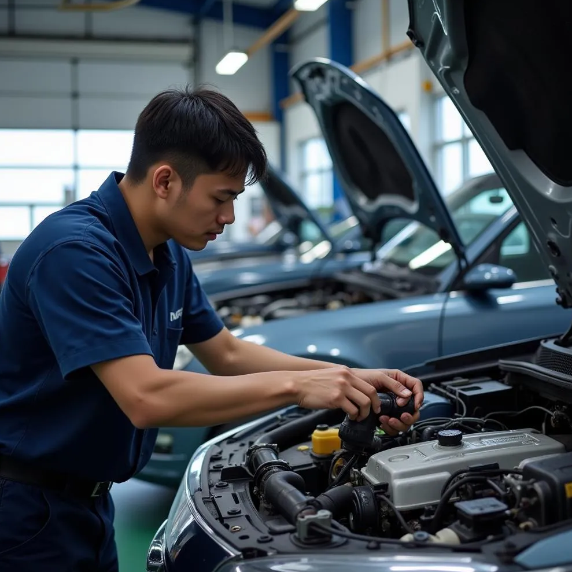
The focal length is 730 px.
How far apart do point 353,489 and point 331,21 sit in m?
12.9

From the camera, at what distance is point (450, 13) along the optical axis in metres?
1.82

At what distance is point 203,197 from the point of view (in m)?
1.64

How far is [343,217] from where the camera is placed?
31.2 ft

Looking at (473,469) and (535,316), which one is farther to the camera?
(535,316)

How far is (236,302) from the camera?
5002mm

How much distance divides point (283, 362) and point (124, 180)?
0.69 m

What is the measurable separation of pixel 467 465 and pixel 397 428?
0.19 m

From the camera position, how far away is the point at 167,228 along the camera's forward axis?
1.71 m

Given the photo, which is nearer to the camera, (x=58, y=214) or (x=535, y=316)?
(x=58, y=214)

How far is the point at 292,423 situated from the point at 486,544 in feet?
3.02

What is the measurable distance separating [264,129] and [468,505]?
629 inches

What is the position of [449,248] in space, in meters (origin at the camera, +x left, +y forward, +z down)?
(-0.85, 3.81, -0.20)

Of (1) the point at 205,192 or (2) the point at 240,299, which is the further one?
(2) the point at 240,299

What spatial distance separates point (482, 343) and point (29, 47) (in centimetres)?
1443

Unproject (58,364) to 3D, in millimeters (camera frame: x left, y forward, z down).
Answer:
(496, 1586, 170)

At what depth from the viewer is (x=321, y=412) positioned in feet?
7.38

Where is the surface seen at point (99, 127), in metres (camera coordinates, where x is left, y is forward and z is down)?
(4.03, 15.70, -3.42)

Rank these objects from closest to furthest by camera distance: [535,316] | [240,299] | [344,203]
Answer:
[535,316] → [240,299] → [344,203]

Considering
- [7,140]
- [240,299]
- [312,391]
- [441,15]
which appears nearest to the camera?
[312,391]

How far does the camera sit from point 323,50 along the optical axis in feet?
47.7

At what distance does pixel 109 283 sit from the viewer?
4.97ft

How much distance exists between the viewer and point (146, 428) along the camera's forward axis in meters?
1.53
